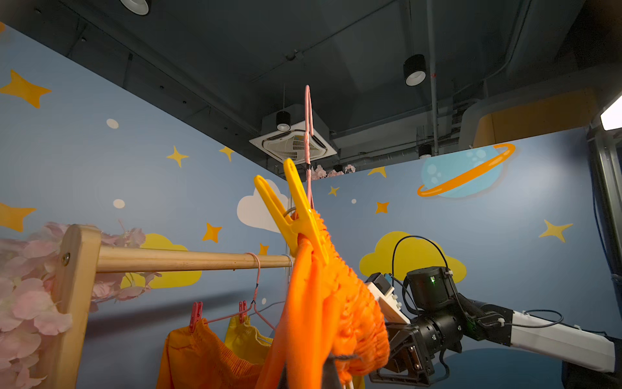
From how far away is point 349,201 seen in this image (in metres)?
0.912

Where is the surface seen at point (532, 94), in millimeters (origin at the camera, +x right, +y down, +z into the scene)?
(1999, -974, 1930)

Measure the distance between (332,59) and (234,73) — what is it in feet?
3.563

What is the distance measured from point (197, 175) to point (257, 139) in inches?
74.78

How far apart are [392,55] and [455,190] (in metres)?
2.089

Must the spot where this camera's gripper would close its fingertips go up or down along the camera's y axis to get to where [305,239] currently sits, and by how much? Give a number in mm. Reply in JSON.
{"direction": "up", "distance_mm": 34}

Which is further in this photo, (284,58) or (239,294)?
(284,58)

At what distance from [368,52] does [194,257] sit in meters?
2.573

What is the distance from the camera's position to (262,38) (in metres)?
2.051

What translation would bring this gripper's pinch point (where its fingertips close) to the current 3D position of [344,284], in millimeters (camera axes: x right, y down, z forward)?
(21, -11, 31)

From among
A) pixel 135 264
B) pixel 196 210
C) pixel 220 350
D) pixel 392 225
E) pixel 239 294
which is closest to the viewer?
pixel 135 264

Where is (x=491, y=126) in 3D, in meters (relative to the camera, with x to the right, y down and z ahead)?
(1.722, -0.742, 2.022)

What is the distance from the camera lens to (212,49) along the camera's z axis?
212.9cm

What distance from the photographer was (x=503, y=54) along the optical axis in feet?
6.972

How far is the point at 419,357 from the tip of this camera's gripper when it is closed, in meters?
0.285

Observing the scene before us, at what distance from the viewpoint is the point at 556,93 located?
1.852m

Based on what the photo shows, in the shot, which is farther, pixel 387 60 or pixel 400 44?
pixel 387 60

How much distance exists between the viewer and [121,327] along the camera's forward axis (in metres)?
0.470

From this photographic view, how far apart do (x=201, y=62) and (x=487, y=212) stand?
8.257ft

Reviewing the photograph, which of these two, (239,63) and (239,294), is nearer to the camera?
(239,294)

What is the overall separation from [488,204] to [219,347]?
2.762ft

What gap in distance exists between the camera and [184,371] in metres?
0.408

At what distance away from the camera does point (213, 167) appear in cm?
67.9

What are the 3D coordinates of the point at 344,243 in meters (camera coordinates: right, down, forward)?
(0.154, 0.126, 0.894)

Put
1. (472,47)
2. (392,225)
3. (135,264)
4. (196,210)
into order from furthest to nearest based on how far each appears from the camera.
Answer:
(472,47), (392,225), (196,210), (135,264)

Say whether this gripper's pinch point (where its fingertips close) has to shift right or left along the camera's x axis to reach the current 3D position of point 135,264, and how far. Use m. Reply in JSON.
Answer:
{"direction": "left", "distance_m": 0.200}

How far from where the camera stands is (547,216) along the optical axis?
24.92 inches
